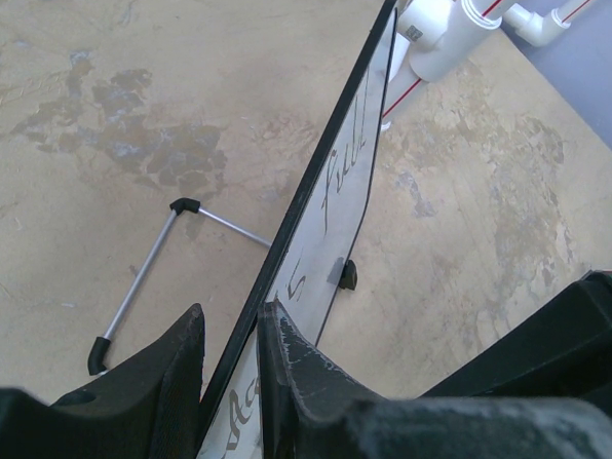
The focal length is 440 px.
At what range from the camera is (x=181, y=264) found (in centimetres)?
35.0

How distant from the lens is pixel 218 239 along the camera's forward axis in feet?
1.22

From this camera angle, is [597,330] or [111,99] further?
[111,99]

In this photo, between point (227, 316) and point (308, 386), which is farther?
point (227, 316)

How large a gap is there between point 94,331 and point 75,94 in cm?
20.5

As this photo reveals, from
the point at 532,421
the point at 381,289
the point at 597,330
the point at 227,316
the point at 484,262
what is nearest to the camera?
the point at 532,421

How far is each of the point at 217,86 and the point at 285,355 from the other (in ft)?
1.26

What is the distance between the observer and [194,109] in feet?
1.34

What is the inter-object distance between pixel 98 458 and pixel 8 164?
0.35 metres

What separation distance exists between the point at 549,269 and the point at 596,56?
0.35m

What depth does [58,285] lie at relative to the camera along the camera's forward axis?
0.998ft

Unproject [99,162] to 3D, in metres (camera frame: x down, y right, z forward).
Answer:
(-0.055, -0.172, 0.351)

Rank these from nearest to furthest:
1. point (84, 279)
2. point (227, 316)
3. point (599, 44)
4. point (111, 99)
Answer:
point (84, 279) → point (227, 316) → point (111, 99) → point (599, 44)

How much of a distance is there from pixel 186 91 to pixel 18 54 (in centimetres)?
14.5

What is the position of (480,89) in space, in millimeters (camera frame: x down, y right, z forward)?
(-181, 224, 598)

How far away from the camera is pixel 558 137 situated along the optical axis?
63.0 centimetres

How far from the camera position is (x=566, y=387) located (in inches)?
7.10

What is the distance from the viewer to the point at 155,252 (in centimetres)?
34.2

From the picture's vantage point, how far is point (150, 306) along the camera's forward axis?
328 mm

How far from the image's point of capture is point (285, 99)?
45.9cm

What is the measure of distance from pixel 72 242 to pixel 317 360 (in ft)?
0.95

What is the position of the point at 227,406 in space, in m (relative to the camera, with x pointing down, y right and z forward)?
(0.059, -0.026, 0.144)

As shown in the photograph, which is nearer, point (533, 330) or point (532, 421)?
point (532, 421)
